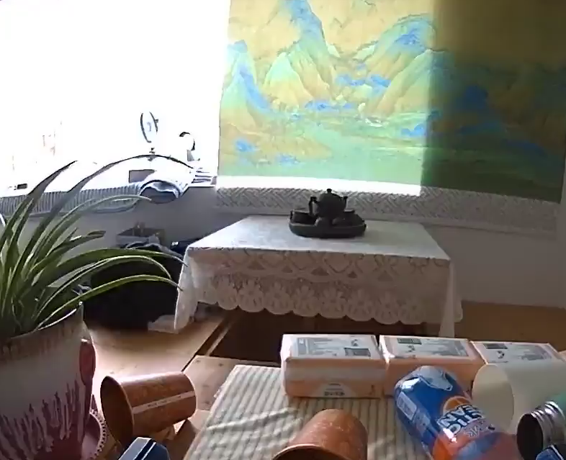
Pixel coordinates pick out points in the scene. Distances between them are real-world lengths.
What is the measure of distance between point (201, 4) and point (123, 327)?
78.96 inches

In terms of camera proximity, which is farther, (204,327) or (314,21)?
(314,21)

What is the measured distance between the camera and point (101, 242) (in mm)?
2045

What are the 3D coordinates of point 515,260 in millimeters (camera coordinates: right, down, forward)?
(1000, 105, 1735)

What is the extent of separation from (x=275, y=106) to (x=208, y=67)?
3.127 feet

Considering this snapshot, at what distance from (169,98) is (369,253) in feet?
6.409

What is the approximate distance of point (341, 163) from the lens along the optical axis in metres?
1.814

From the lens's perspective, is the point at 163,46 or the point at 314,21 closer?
the point at 314,21

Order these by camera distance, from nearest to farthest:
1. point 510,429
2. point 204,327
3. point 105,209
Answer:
point 510,429, point 204,327, point 105,209

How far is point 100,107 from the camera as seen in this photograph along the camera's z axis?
2.698 m

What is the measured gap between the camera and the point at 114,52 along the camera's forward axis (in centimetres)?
262.0

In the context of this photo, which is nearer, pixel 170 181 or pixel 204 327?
pixel 204 327

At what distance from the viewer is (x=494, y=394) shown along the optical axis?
1.235 ft

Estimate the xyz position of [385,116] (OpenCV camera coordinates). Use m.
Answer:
(0.402, -0.472, 1.745)

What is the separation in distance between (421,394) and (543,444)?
0.118 metres

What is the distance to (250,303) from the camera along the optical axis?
1.217m

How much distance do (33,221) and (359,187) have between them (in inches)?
66.34

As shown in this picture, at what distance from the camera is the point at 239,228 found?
4.961 ft

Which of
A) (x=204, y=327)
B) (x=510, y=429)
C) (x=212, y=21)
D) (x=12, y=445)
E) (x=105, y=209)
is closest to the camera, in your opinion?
(x=12, y=445)

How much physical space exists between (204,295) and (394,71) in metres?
1.165

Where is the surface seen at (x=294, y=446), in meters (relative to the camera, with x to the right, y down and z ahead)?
(0.005, 0.143, 0.271)

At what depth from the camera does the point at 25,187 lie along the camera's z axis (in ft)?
7.675

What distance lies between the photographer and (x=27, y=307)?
336 millimetres
